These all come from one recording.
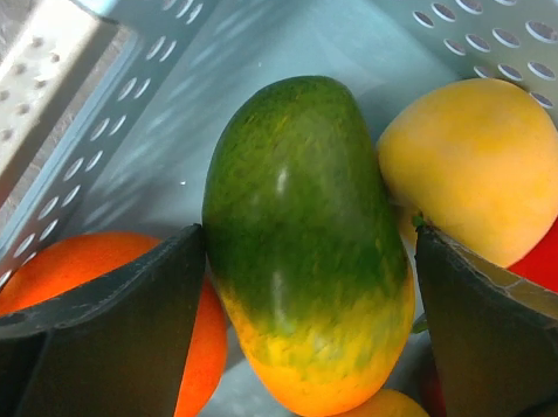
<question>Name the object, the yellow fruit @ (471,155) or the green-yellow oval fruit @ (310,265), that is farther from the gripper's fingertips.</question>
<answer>the yellow fruit</answer>
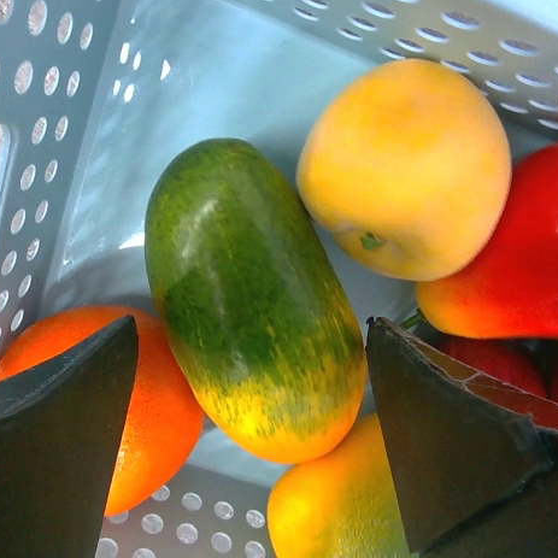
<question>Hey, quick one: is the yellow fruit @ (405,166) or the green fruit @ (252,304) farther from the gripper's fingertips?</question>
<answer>the yellow fruit</answer>
